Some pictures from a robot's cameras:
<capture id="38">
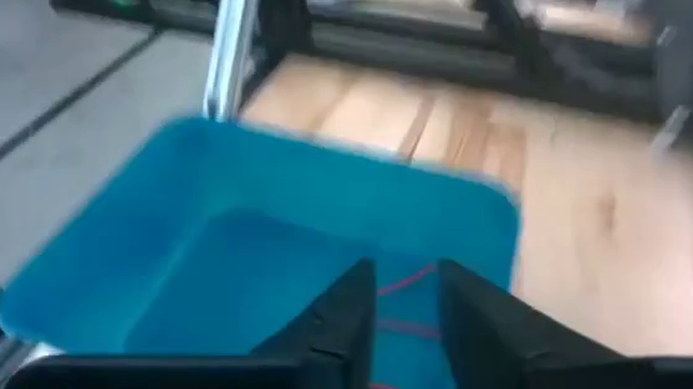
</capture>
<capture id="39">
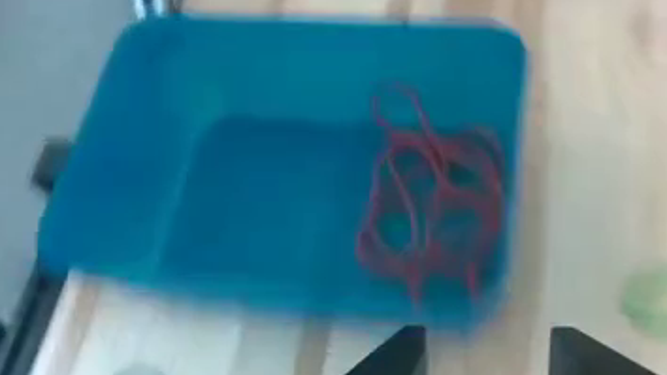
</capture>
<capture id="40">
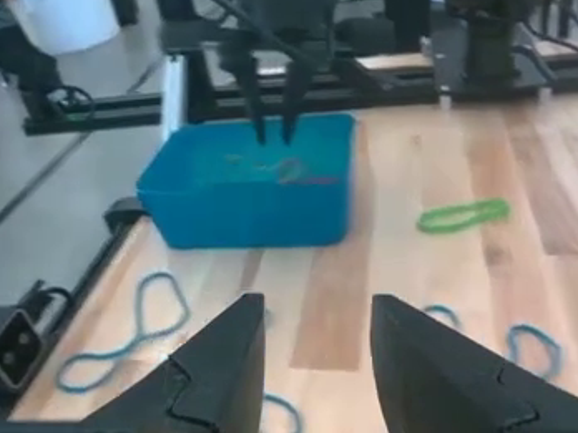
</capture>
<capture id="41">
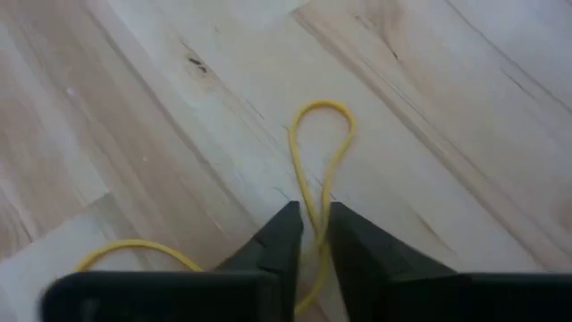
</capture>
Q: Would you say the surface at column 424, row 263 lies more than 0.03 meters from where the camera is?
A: Yes
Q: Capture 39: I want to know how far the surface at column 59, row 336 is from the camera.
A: Approx. 0.313 meters
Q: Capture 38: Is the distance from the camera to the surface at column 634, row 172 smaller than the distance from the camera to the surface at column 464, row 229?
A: No
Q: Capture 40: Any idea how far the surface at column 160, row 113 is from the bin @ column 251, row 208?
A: Approx. 0.340 meters
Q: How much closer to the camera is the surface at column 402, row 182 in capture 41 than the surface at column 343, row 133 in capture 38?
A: 0.188 meters
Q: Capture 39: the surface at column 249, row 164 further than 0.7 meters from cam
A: No
